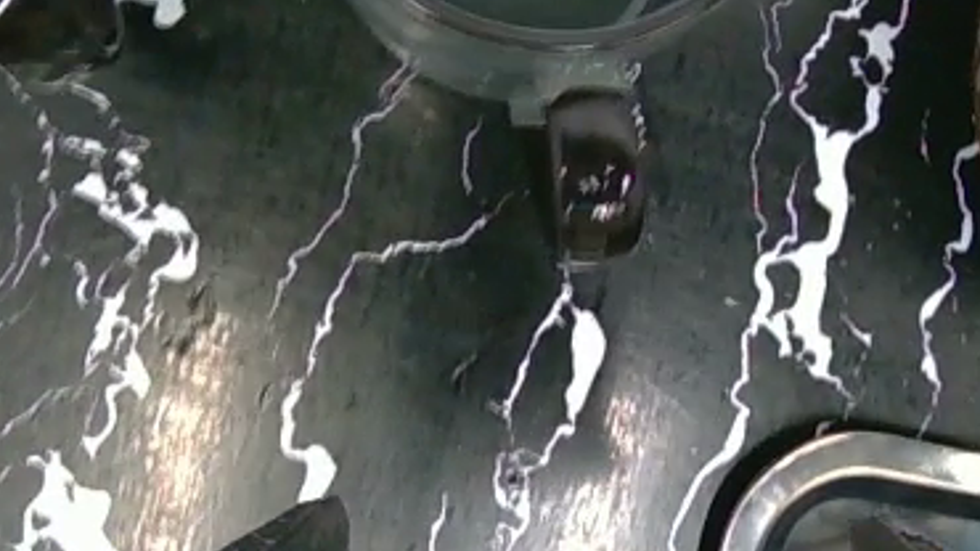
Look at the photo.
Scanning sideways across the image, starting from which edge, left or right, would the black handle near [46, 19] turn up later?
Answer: Right
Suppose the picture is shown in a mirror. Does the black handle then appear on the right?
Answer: Yes
